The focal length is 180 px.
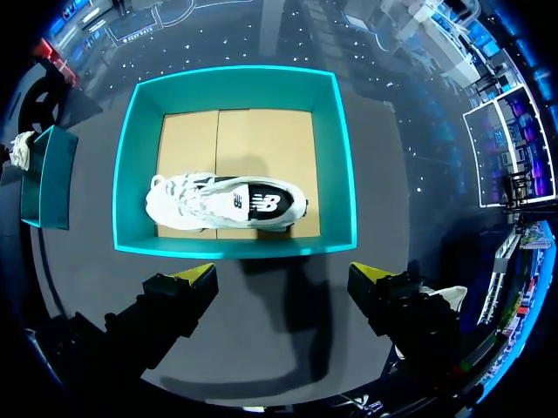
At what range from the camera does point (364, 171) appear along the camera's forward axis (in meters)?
0.412

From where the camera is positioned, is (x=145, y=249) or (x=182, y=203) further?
(x=182, y=203)

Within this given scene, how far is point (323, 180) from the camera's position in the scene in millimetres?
356

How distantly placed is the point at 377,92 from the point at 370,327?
0.773m

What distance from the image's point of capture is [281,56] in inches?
16.15

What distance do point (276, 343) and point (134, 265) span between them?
38.6 centimetres

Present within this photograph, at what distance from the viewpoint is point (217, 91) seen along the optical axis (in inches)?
11.79

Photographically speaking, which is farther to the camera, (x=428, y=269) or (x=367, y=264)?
(x=428, y=269)

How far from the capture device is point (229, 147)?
1.194 ft

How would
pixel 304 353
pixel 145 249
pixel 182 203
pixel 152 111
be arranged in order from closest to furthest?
pixel 145 249 → pixel 182 203 → pixel 152 111 → pixel 304 353

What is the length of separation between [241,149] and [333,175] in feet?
0.637

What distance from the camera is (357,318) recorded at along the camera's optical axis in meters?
0.378

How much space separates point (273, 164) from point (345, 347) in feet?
1.684

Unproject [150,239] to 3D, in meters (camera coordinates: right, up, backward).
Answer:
(-0.260, -0.075, -0.291)

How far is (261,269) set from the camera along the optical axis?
0.358 meters

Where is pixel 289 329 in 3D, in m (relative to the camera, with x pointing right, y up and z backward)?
(0.014, -0.298, -0.353)

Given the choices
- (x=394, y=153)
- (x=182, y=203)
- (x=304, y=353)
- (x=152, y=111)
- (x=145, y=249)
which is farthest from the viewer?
(x=394, y=153)

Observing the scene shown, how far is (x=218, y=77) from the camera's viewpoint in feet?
0.850

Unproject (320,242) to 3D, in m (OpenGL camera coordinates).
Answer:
(0.059, -0.066, -0.283)

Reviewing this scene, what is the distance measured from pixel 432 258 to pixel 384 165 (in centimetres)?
143.6

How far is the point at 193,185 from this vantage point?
0.272 metres

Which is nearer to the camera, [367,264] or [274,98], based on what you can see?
[274,98]

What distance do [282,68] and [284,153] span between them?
177 mm
